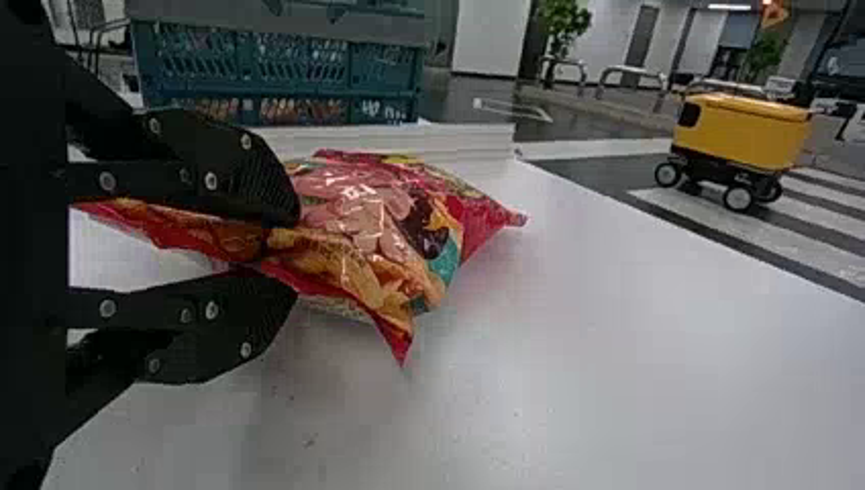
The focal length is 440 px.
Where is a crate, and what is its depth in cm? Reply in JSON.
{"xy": [262, 78], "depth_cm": 45.0}
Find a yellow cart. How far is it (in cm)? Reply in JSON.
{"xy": [739, 137], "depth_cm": 301.8}
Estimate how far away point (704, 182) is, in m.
3.727
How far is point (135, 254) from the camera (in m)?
0.267
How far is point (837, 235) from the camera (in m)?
2.851
